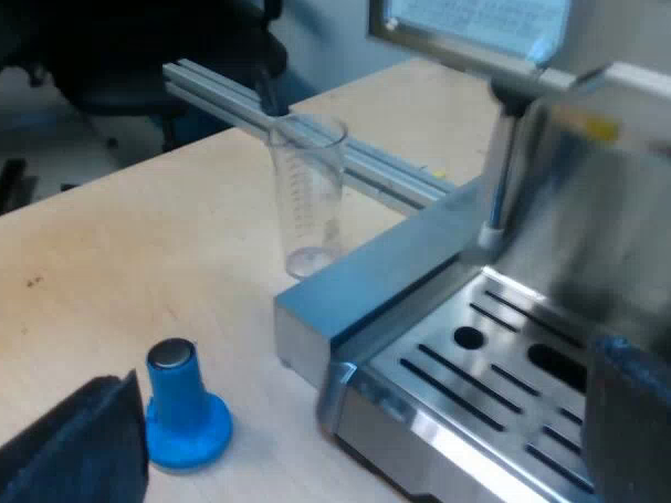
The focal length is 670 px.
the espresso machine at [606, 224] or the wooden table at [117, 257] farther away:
wooden table
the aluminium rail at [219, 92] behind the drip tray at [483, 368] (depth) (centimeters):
33.2
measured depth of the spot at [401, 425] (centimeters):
33.4
